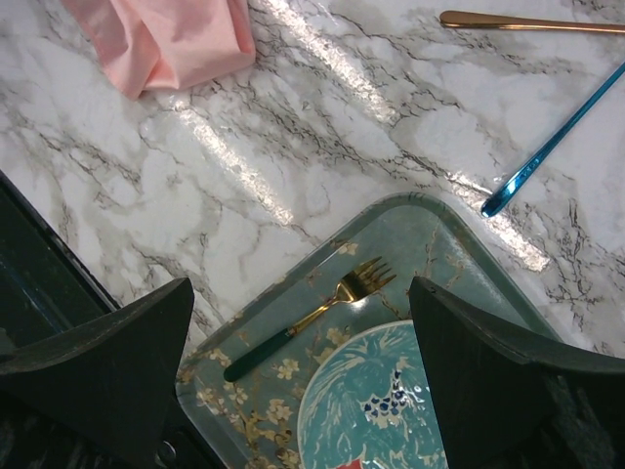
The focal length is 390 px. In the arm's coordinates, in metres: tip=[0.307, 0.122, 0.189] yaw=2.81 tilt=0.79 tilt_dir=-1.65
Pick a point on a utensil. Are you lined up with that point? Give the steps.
Utensil: at (363, 280)
Spot straight below the gripper: (360, 237)
Offset right in the image ≈ 0.003 m
Offset up in the image ≈ -0.036 m
Image right, in the arm's axes = (cos(yaw), sin(yaw)) = (cos(2.81), sin(2.81)) = (-0.946, 0.326)
Image up, in the arm's axes = (-sin(yaw), cos(yaw)) = (-0.326, -0.946)
Move = offset right × image right + offset up × image up = 0.003 × (-0.946, 0.326) + (-0.036) × (-0.326, -0.946) = (0.009, 0.035) m
Goal = tip + move = (0.307, 0.122) + (0.009, 0.035) = (0.316, 0.157) m
Length of the move = √(0.009² + 0.035²) = 0.036 m
Lined up (within 0.02 m)? 0.036 ≥ 0.02, so no
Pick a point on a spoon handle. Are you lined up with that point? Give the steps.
Spoon handle: at (452, 19)
Spot straight below the gripper: (360, 237)
Offset right in the image ≈ 0.068 m
Offset up in the image ≈ 0.161 m
Image right, in the arm's axes = (cos(yaw), sin(yaw)) = (cos(2.81), sin(2.81)) = (-0.946, 0.326)
Image up, in the arm's axes = (-sin(yaw), cos(yaw)) = (-0.326, -0.946)
Move = offset right × image right + offset up × image up = 0.068 × (-0.946, 0.326) + 0.161 × (-0.326, -0.946) = (-0.117, -0.130) m
Goal = tip + move = (0.307, 0.122) + (-0.117, -0.130) = (0.190, -0.008) m
Length of the move = √((-0.117)² + (-0.130)²) = 0.175 m
Lined up (within 0.02 m)? 0.175 ≥ 0.02, so no
